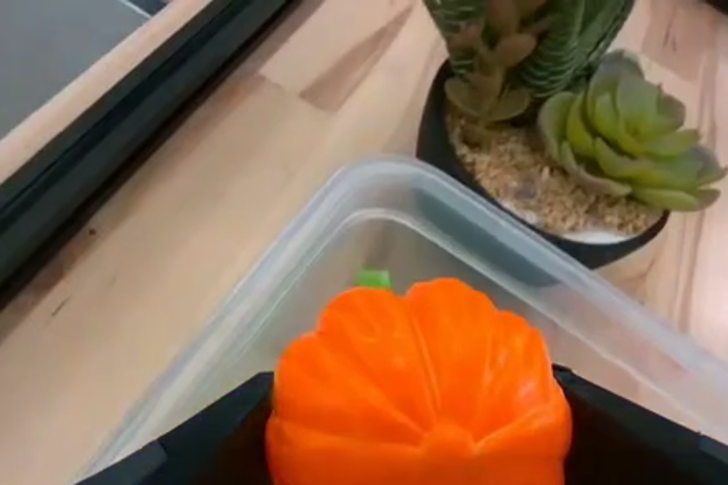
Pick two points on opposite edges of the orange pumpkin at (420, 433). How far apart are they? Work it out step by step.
Actual size ≈ 4.8 cm
Opposite edges: (267, 451), (570, 416)
Size in the image = √((570 − 267)² + (451 − 416)²) = 305 px
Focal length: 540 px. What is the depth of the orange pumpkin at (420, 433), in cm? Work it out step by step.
Depth = focal length × actual size ÷ size in the image = 540 × 4.8 ÷ 305 = 8.5 cm
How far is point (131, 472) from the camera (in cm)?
6.6
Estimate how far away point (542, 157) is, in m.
0.186
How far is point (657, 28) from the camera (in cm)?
36.5
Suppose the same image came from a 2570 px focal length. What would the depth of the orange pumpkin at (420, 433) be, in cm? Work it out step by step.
Depth = focal length × actual size ÷ size in the image = 2570 × 4.8 ÷ 305 = 40.4 cm
